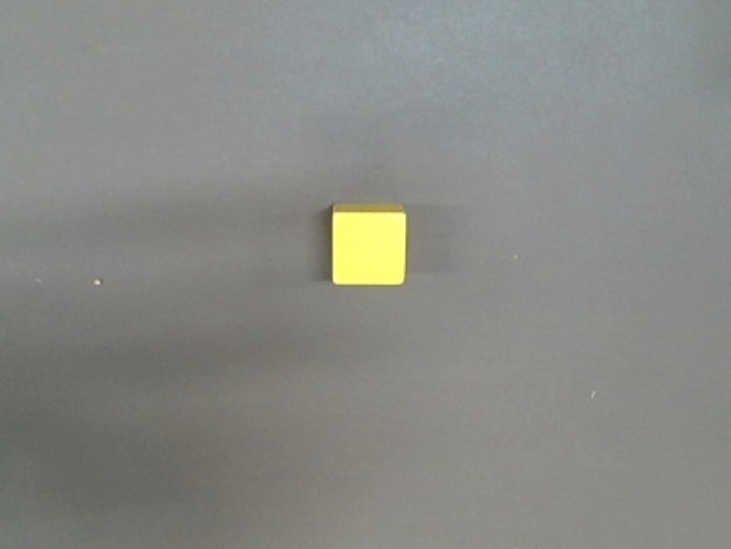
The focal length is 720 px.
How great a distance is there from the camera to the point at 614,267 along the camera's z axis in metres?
0.546

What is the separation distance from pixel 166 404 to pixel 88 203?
0.547 ft

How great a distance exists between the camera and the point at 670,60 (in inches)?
20.20

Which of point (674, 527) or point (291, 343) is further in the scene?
point (674, 527)

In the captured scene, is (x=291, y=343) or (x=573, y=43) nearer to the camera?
(x=573, y=43)

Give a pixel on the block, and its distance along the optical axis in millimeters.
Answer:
(369, 242), 490 millimeters

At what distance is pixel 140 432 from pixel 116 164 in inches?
8.37

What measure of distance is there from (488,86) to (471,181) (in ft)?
0.220

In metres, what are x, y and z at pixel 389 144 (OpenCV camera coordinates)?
(0.017, -0.093, 0.522)

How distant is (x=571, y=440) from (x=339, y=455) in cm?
18.7

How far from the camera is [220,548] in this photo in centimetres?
59.5

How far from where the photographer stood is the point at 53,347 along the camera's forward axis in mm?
551

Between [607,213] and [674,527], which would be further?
[674,527]

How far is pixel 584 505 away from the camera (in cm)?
59.3

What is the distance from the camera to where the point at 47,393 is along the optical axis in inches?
22.04

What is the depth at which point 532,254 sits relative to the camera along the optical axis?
543 mm

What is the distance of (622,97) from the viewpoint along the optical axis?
518 mm

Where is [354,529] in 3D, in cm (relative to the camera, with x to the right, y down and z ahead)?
(-1.0, 21.4, 59.4)
